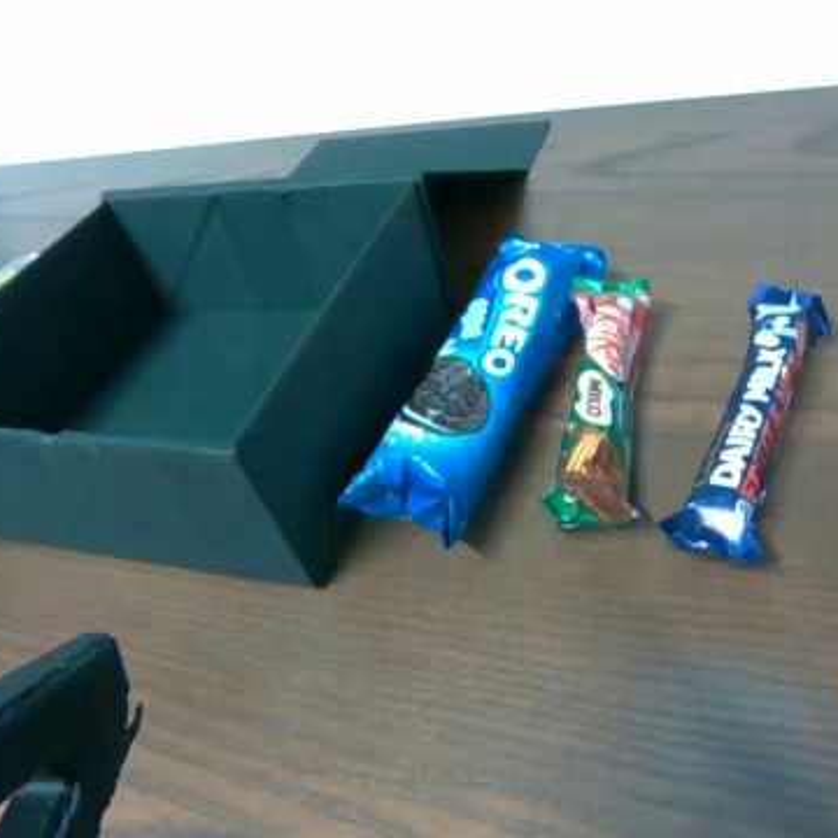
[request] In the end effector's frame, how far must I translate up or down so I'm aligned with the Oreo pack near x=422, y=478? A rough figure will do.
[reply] Go 6 centimetres down.
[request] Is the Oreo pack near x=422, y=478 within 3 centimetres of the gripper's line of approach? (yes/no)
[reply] No.
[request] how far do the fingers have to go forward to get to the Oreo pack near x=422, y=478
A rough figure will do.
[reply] Close to 17 centimetres.
